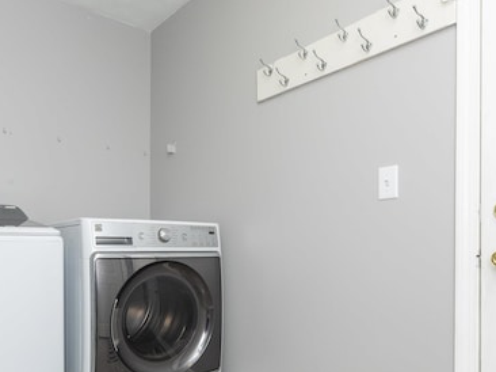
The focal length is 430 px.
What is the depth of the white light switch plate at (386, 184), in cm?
157.7
